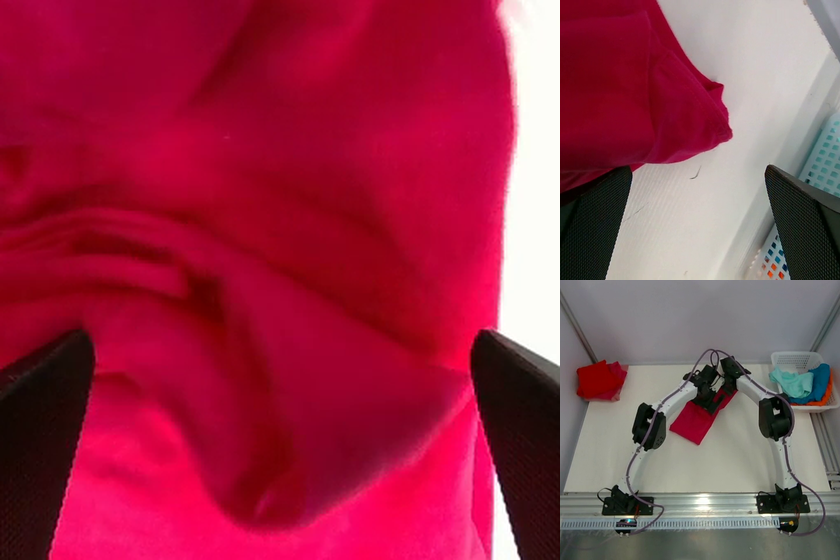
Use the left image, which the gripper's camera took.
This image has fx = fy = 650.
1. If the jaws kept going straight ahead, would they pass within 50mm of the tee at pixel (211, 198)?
Yes
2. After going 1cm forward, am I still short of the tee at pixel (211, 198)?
Yes
